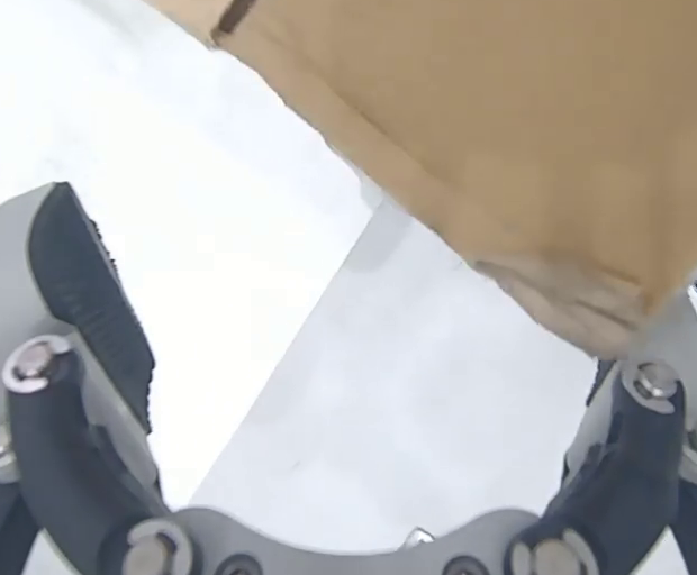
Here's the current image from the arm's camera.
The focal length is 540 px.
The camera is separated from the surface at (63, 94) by 31.4 centimeters.
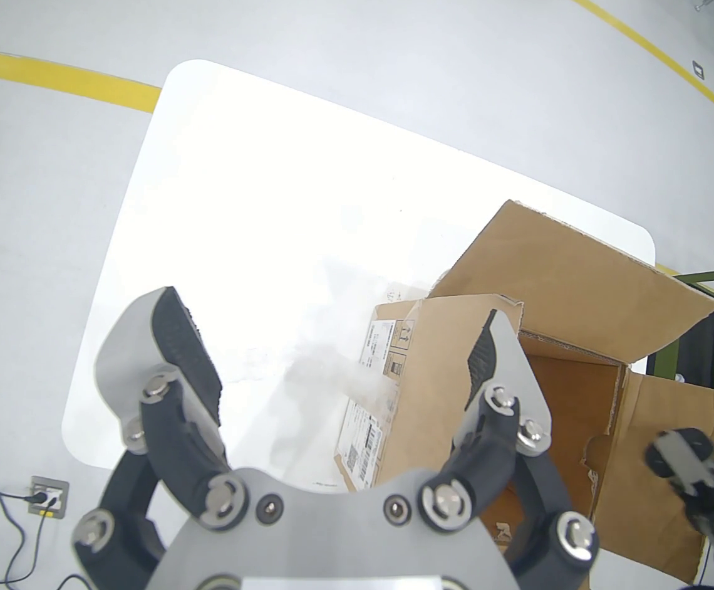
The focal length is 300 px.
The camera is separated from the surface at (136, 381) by 8.1 centimeters.
